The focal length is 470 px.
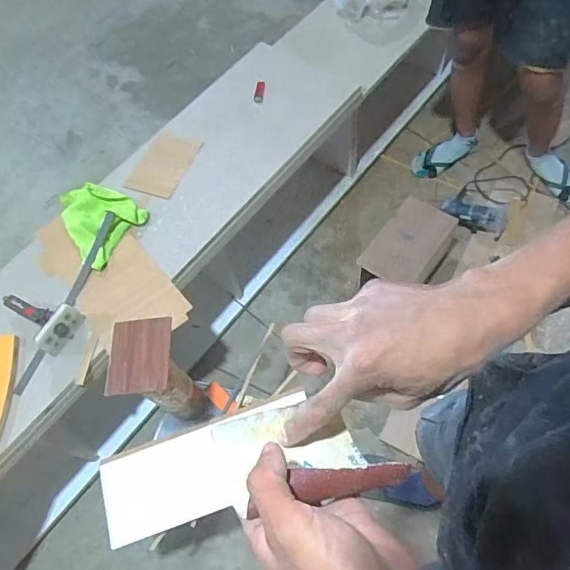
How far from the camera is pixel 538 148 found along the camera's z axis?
5.493 ft

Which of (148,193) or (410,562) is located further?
(148,193)

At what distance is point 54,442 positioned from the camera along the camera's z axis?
1341mm

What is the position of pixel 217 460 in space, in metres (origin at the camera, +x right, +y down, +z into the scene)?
(-0.143, 0.375, 1.009)

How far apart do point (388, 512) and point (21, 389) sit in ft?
3.154

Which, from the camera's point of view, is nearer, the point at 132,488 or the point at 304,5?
the point at 132,488

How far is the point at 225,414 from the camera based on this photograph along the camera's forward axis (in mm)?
1066

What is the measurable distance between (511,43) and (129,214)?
1.057 meters

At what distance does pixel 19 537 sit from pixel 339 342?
1390mm

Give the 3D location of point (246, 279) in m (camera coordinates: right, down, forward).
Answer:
(-0.130, -0.018, 1.592)

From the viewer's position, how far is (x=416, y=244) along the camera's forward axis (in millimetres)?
1388

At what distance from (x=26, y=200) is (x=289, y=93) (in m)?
1.216

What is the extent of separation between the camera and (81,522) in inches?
51.03

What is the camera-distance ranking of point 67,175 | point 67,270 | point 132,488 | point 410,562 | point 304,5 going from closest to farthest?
1. point 410,562
2. point 132,488
3. point 67,270
4. point 67,175
5. point 304,5

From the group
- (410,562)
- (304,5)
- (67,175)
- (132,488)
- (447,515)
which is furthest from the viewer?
(304,5)

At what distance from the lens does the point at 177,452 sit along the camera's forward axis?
1.022 metres

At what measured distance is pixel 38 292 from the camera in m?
1.175

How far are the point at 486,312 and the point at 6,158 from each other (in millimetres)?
2219

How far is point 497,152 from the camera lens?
66.50 inches

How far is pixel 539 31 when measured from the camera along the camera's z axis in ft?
3.770

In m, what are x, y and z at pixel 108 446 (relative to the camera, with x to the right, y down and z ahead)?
(-0.525, 0.479, 1.406)

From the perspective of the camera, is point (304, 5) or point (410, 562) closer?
point (410, 562)

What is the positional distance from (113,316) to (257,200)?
0.470 m
